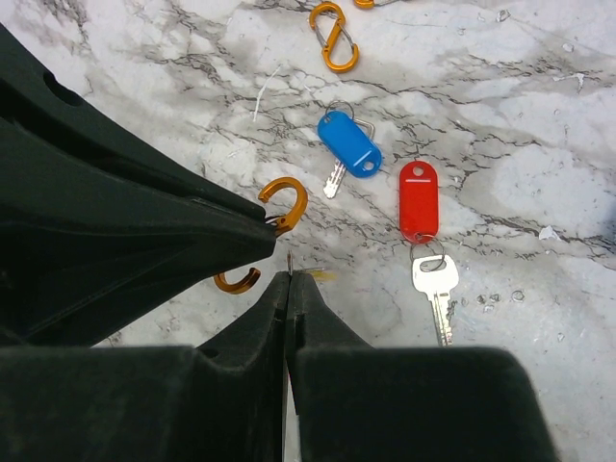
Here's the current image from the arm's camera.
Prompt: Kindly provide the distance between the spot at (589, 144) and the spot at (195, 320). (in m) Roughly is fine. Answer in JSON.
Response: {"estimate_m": 0.25}

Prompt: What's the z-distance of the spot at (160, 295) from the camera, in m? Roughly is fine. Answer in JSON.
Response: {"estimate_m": 0.12}

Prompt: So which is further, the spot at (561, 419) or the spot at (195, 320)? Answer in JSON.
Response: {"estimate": "spot at (195, 320)"}

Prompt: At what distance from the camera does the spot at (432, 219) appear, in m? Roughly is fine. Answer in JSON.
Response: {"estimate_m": 0.21}

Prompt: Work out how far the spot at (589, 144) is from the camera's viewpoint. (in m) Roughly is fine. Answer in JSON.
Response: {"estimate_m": 0.21}

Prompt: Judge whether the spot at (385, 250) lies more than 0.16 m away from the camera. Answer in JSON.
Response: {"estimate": true}

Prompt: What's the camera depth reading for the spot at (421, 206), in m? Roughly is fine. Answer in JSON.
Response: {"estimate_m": 0.22}

